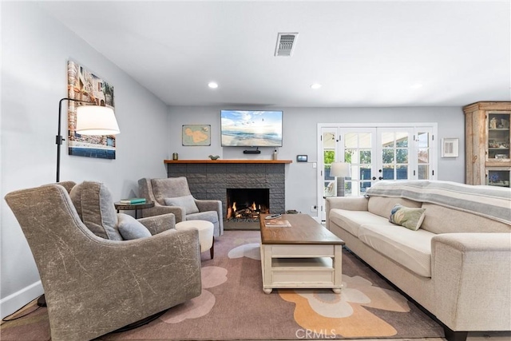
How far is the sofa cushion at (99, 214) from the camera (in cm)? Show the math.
Edge pixels: (86, 180), (106, 239)
Actual span ≈ 34.5 cm
Span in pixels = √((106 - 86)² + (239 - 180)²) = 62 px
Focal length ≈ 230 px
Depth = focal length · actual span / span in pixels = 230 · 34.5 / 62 = 128.0 cm
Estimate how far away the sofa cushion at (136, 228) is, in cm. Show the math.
Edge pixels: (117, 230), (148, 230)
Actual span ≈ 19.9 cm
Span in pixels = 148 - 117 = 31 px
Depth = focal length · actual span / span in pixels = 230 · 19.9 / 31 = 147.6 cm
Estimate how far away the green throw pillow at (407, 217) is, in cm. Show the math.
Edge pixels: (390, 211), (423, 220)
Actual span ≈ 33.2 cm
Span in pixels = √((423 - 390)² + (220 - 211)²) = 34 px
Depth = focal length · actual span / span in pixels = 230 · 33.2 / 34 = 224.6 cm
